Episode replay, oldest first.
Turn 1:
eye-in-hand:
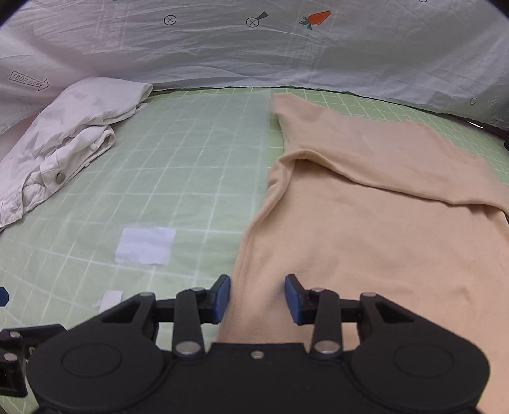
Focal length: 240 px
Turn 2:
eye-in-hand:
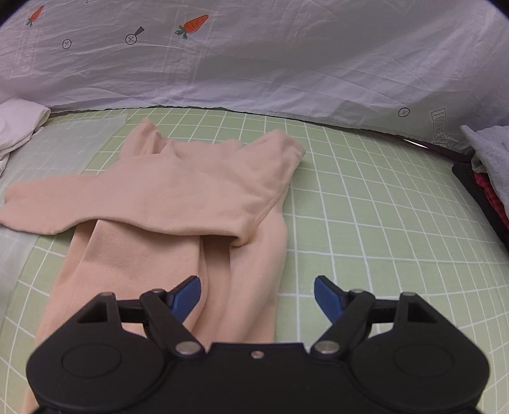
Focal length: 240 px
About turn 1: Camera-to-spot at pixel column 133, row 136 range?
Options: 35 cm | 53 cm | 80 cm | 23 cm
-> 35 cm
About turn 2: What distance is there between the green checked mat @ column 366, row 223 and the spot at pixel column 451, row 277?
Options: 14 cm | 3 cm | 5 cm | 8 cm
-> 14 cm
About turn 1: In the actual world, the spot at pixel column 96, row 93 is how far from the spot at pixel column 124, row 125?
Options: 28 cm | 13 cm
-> 13 cm
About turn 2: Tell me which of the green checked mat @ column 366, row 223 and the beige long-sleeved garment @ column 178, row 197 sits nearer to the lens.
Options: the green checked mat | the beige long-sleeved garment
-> the beige long-sleeved garment
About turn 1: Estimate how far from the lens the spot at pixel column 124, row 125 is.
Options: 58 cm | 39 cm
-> 39 cm
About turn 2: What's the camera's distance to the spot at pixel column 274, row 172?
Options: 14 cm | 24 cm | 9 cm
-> 24 cm
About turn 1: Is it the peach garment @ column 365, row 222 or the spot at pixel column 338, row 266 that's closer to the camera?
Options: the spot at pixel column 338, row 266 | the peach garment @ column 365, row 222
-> the spot at pixel column 338, row 266
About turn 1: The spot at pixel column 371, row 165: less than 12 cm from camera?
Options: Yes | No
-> No
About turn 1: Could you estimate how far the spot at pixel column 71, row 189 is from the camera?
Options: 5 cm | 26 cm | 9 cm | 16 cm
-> 26 cm
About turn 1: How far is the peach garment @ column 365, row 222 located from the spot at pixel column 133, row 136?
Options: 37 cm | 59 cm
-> 37 cm
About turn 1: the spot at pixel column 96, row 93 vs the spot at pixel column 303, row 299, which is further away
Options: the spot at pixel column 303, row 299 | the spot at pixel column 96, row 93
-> the spot at pixel column 96, row 93
